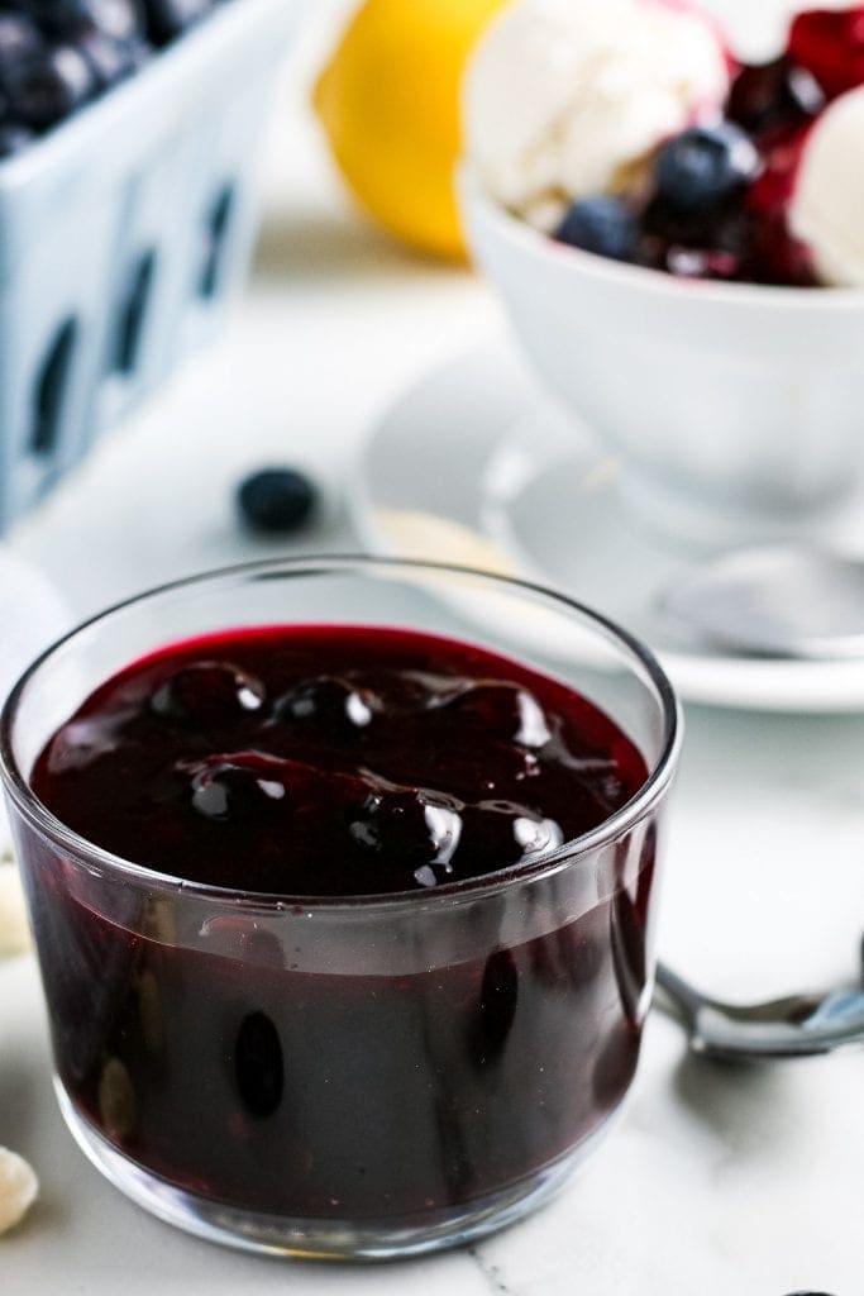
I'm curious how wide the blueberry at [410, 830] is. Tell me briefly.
Just about 1.3 cm.
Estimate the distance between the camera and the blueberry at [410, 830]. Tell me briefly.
Roughly 32.6 cm.
